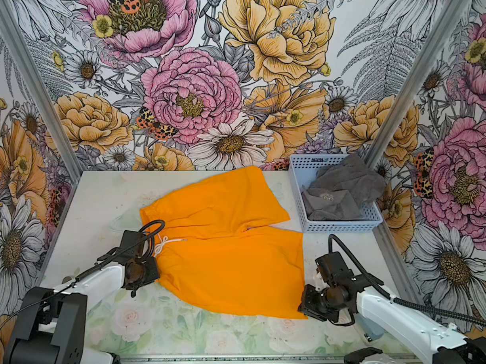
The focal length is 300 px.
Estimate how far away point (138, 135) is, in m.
1.139
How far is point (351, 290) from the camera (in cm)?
61.7
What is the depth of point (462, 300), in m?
0.803
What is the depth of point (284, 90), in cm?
100.0
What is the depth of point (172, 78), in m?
0.967
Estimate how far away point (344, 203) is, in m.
1.070
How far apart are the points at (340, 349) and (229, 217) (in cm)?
51.4
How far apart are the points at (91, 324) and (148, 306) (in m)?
0.165
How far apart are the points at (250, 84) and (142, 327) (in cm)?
81.9
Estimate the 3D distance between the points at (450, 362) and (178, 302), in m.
0.649
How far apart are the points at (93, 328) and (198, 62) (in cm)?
84.6
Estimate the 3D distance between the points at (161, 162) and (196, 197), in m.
0.232
